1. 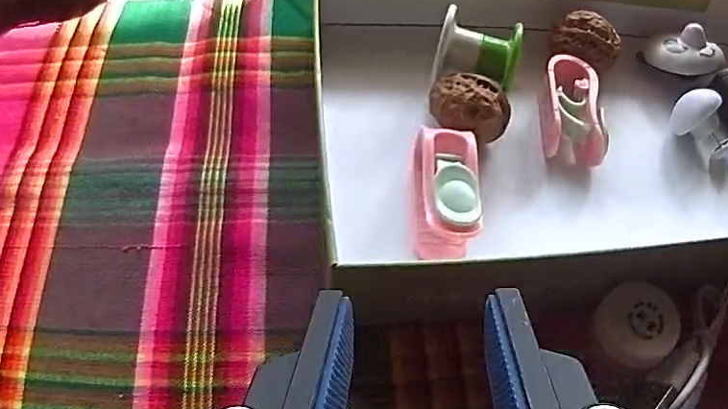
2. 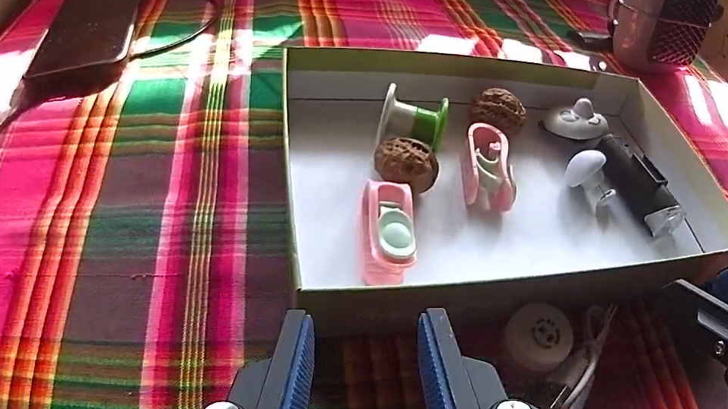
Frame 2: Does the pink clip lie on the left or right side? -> right
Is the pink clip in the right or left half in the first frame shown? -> right
